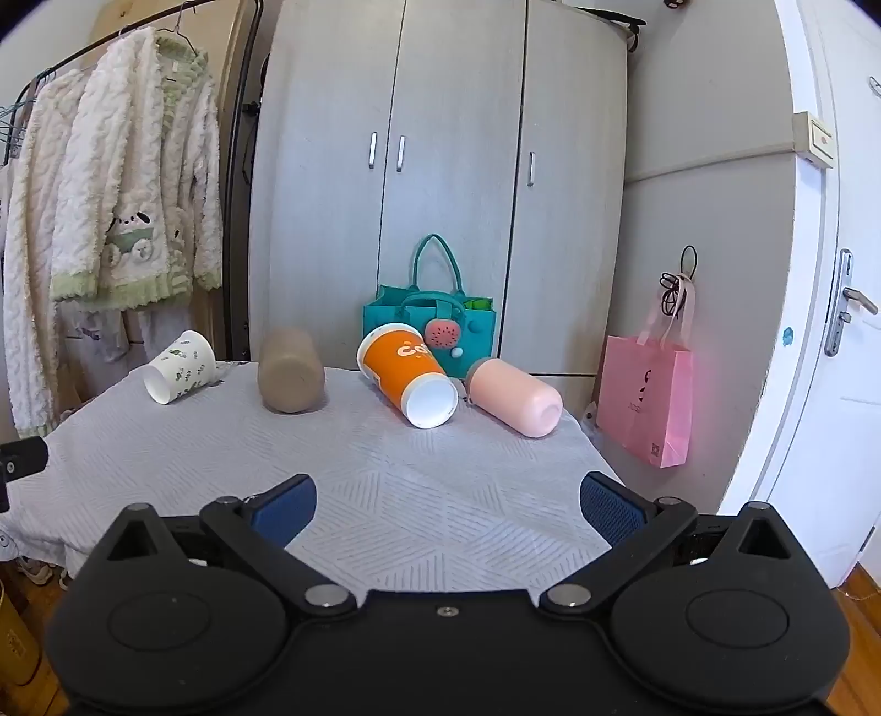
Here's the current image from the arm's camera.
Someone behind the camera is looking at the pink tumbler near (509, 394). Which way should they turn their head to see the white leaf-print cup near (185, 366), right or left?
left
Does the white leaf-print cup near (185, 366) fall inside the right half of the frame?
no
